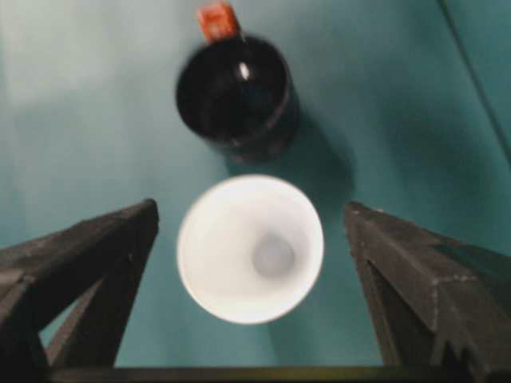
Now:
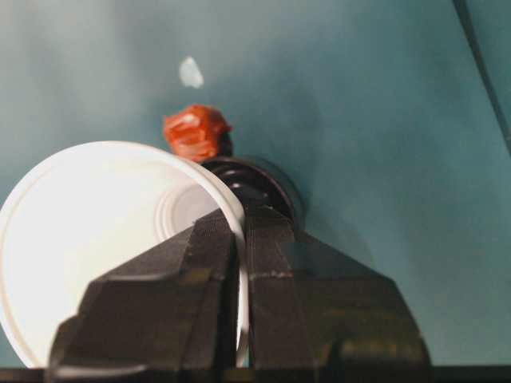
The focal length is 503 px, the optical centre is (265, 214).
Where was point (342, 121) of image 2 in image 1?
[334, 43]
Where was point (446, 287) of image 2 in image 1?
[419, 176]
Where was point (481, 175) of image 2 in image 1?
[447, 84]
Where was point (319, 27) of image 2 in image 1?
out of view
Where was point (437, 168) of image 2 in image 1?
[411, 78]
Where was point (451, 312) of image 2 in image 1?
[423, 198]
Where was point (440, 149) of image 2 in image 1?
[413, 64]
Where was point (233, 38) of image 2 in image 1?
out of view
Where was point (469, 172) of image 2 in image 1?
[437, 82]
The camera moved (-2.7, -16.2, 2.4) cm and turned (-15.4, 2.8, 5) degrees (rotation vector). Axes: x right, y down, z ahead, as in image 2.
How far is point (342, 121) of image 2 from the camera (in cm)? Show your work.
Same point in image 1: (334, 43)
Lens distortion: small
Without the rotation = (334, 43) rotated by (15.4, -2.8, -5) degrees = (293, -131)
Disparity in y = -131 - 121 = -252 px
Pixels from centre = -131 - 214 = -345 px
Depth = (focal length * move down - pixels from centre * move ahead) / disparity = (503 * (-16.2) - (-345) * 2.4) / (-252) = (-8148.6 - (-828)) / (-252) = -7320.6 / (-252) = 29.1 cm
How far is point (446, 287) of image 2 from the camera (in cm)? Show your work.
Same point in image 1: (419, 176)
Lens distortion: small
Without the rotation = (419, 176) rotated by (15.4, -2.8, -5) degrees = (391, 22)
Disparity in y = 22 - 287 = -265 px
Pixels from centre = 22 - 214 = -192 px
Depth = (focal length * move down - pixels from centre * move ahead) / disparity = (503 * (-16.2) - (-192) * 2.4) / (-265) = (-8148.6 - (-460.8)) / (-265) = -7687.8 / (-265) = 29.0 cm
